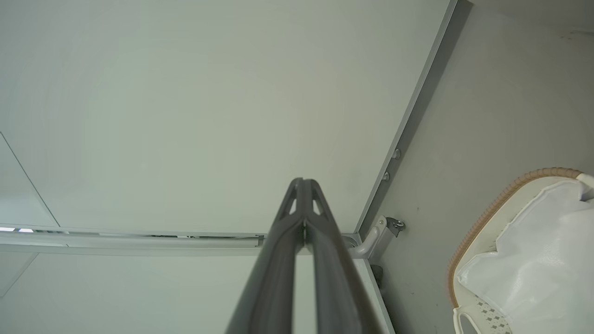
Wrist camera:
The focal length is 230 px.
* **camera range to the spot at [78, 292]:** 582 mm
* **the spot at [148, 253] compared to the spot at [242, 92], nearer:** the spot at [242, 92]
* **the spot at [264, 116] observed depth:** 619 mm
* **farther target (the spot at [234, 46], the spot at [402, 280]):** the spot at [402, 280]
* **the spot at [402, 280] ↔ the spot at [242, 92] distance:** 741 mm
